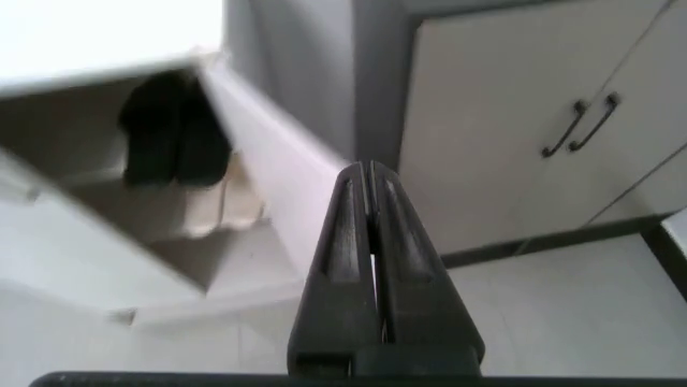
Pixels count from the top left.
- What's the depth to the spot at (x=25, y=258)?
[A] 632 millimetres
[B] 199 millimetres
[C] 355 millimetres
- [A] 632 millimetres
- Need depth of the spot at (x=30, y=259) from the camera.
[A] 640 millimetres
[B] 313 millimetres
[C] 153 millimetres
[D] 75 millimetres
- [A] 640 millimetres
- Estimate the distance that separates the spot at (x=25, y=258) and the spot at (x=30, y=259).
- 9 millimetres.
